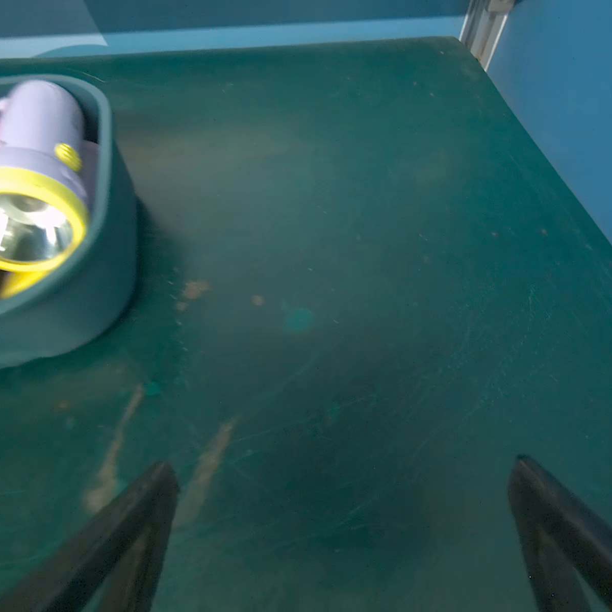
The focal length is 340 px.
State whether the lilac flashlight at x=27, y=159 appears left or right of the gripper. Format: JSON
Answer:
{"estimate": "left"}
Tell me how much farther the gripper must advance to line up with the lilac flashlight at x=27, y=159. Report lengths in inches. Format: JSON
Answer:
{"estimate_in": 4}
